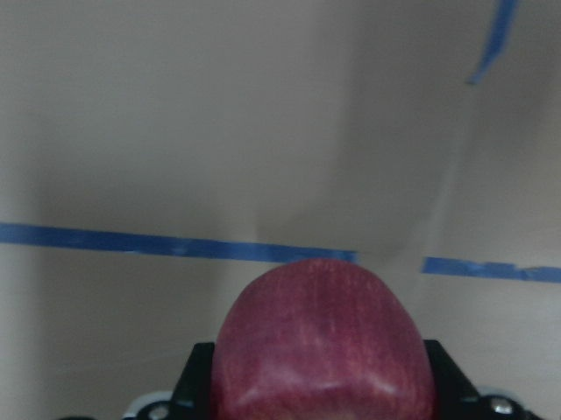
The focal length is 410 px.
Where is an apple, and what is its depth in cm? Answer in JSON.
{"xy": [318, 343], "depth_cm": 13.7}
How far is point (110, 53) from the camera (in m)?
0.18
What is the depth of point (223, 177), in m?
0.20
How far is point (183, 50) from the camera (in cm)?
18.1
